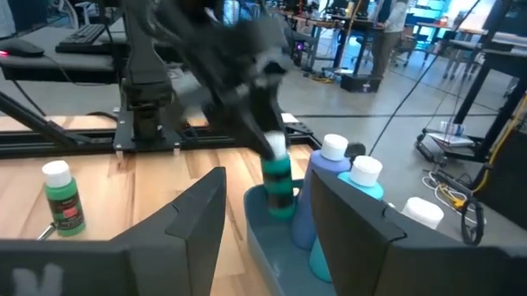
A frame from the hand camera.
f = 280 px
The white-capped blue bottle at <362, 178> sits 20.9 centimeters from the gripper's fingertips.
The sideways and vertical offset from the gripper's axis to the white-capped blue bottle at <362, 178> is 10.7 centimeters right and 7.2 centimeters down.
